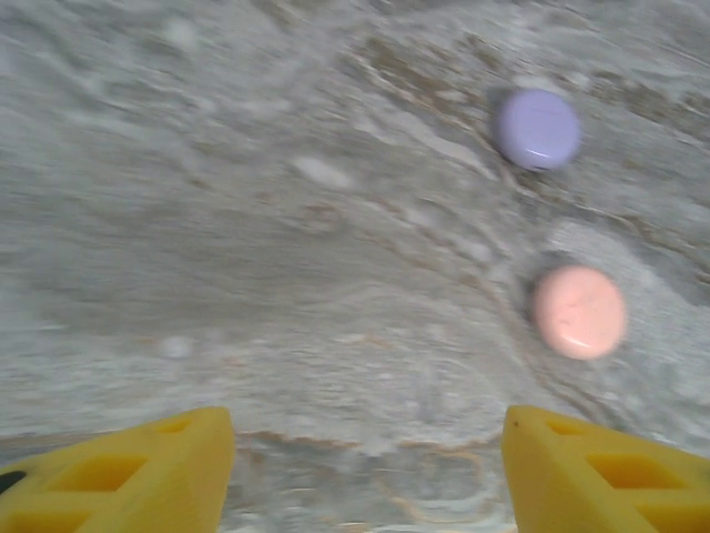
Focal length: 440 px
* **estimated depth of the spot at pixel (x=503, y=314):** 233 millimeters
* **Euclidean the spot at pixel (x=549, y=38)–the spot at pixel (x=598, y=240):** 143 millimeters
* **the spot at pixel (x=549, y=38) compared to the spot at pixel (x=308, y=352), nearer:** The spot at pixel (x=308, y=352)
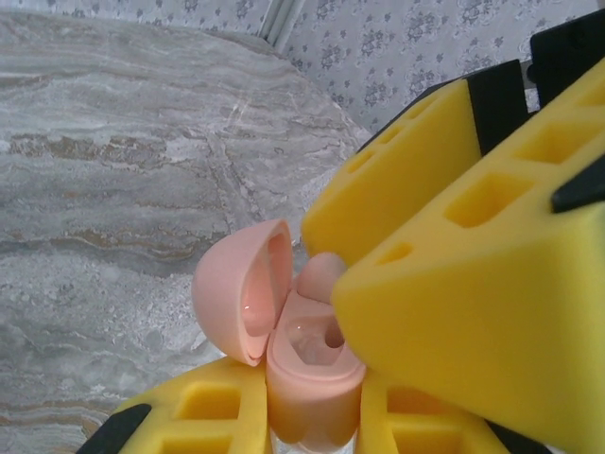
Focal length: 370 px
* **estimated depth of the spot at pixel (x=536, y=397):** 44 millimeters
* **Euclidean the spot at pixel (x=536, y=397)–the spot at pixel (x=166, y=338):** 231 millimeters
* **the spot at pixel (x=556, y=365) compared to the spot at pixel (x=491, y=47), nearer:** The spot at pixel (x=556, y=365)
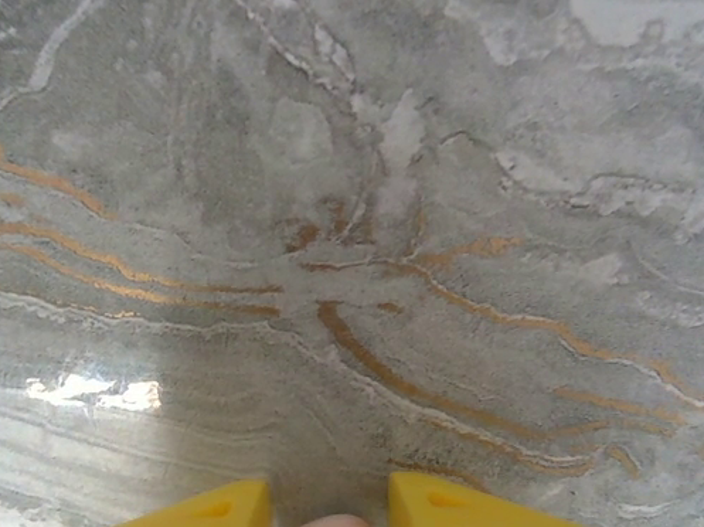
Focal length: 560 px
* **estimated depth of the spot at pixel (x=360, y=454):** 90 millimeters
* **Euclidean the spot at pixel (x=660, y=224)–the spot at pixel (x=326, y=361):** 53 millimeters
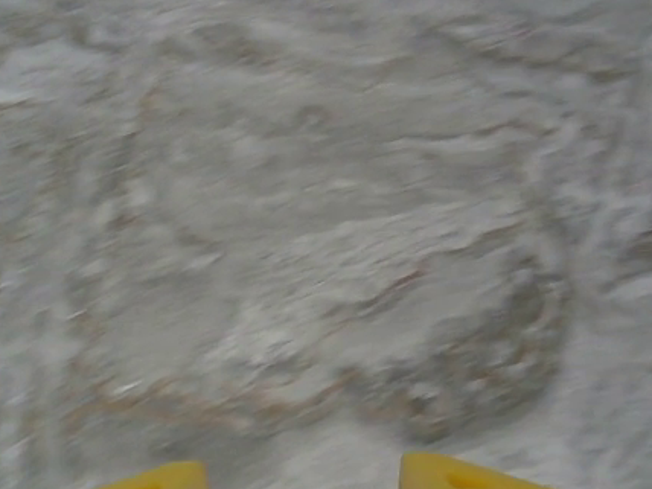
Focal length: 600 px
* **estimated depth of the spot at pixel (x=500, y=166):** 291 millimeters
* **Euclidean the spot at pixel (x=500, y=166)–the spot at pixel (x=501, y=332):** 81 millimeters
